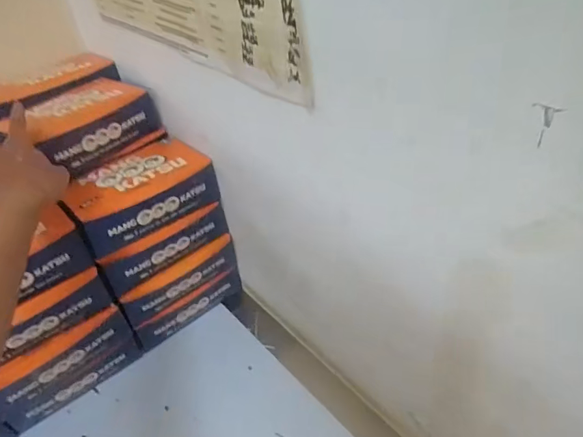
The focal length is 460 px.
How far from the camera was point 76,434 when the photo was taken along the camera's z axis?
593 mm

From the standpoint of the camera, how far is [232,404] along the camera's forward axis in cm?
60.5

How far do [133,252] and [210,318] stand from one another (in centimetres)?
18.3

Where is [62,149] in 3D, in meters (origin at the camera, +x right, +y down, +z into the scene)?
(-0.273, -0.082, 0.544)

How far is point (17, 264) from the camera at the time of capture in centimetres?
33.9

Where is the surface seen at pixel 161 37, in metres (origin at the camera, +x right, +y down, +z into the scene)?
(-0.153, -0.213, 0.537)

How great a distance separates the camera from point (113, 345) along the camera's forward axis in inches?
24.08

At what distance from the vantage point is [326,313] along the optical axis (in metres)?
0.54

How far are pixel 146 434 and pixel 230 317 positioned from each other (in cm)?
19.1

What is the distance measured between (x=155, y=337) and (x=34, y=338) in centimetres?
17.7

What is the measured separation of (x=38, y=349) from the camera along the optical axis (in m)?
0.53

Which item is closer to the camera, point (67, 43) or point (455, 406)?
point (455, 406)

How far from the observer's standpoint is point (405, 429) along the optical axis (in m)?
0.53

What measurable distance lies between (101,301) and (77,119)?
0.23 meters

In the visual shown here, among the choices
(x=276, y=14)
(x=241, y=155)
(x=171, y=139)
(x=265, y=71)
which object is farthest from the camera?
(x=171, y=139)

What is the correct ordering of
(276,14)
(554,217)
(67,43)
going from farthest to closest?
(67,43)
(276,14)
(554,217)

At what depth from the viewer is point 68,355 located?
0.56 metres

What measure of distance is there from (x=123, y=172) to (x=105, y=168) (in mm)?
33

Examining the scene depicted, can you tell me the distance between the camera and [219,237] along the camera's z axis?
65.9 centimetres

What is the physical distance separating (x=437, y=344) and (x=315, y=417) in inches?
9.68

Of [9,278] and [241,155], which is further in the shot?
[241,155]

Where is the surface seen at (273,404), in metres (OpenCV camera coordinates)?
(-0.023, 0.243, 0.598)

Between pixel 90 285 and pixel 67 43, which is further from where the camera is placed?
pixel 67 43
